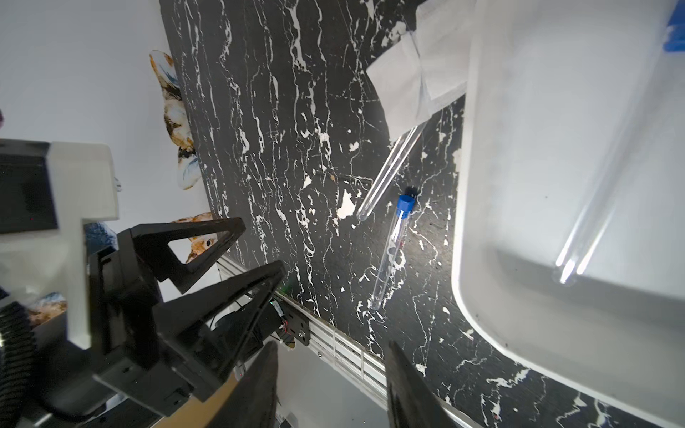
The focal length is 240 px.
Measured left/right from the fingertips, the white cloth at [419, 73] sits 2.9 inches right.
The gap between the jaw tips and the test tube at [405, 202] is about 7.0 inches.
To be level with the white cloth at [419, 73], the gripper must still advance 6.9 inches.
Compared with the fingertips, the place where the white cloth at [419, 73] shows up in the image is higher.
